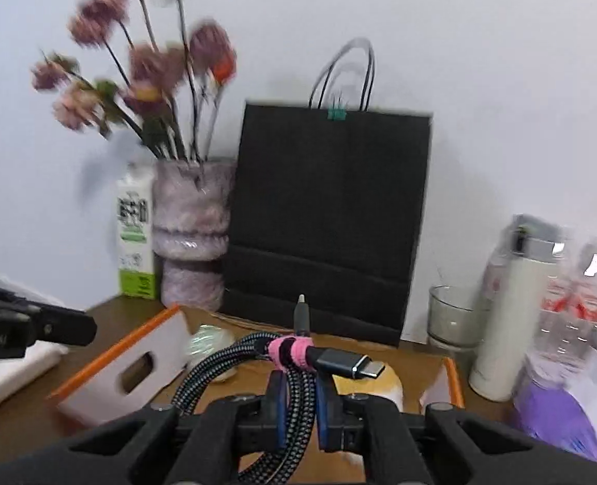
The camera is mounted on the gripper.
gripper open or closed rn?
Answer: Closed, holding a cable.
What's the depth of the white flask at (513, 319) in this frame? Answer in metres. Format: JSON
Answer: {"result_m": 0.390}
What distance is the orange-rimmed white storage box at (128, 371) from the camera at? Answer in metres. Format: JSON
Answer: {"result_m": 0.344}
Check whether the distance from the camera to the spot at (246, 203) is below 0.4 metres. Format: JSON
Answer: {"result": false}
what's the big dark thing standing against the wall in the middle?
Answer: It's a black shopping bag with handles.
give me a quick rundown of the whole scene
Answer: A gripper is holding a coiled braided cable over a shallow box on a brown tabletop. Behind it are a vase of dried-looking flowers, a carton and a black paper bag against a pale wall. On the right there's a clear glass, a white flask, some clear bottles and something purple.
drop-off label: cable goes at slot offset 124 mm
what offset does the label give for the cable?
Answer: 124 mm
